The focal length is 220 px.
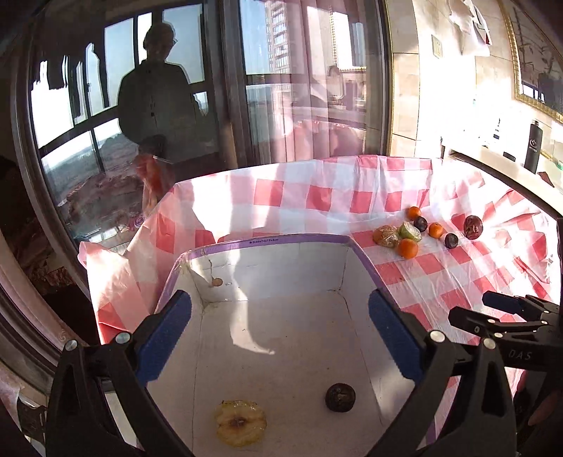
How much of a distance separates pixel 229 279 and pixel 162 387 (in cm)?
19.8

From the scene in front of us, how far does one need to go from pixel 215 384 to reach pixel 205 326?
101mm

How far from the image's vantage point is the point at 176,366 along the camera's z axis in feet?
0.680

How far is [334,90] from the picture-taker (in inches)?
23.78

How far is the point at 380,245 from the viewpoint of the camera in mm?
446

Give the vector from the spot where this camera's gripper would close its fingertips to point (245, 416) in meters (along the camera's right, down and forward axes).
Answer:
(-0.039, 0.174, 0.046)

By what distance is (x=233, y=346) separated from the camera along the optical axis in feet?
0.936

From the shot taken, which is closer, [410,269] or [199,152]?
[410,269]

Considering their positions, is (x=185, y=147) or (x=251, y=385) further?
(x=185, y=147)

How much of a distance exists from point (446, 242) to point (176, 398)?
59.8cm

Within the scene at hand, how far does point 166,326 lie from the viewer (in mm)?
78

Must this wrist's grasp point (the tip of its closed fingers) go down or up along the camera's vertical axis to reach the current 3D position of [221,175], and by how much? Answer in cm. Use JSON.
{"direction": "up", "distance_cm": 14.3}

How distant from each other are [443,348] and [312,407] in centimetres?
23.6

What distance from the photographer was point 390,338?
0.078m

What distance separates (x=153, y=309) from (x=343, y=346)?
0.258m

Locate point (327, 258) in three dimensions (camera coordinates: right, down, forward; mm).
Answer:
(70, 40, 316)

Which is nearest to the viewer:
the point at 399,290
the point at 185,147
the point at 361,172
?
the point at 399,290

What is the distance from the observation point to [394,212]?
52.5cm

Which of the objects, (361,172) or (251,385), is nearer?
(251,385)

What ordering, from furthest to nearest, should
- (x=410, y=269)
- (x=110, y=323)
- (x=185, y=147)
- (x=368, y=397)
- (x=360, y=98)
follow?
1. (x=360, y=98)
2. (x=185, y=147)
3. (x=410, y=269)
4. (x=368, y=397)
5. (x=110, y=323)

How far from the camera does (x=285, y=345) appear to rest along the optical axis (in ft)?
0.931

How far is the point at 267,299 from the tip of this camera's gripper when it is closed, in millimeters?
236

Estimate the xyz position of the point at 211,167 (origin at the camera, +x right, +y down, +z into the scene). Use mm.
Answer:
(-161, -151, 477)

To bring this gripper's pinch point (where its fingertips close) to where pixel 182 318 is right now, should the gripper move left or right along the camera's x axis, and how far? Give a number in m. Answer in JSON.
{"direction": "left", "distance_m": 0.048}

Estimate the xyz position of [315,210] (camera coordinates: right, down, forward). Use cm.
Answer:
(7.8, -4.6, 47.6)

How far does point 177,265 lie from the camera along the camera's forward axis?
26.2 cm

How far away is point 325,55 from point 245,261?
0.676 metres
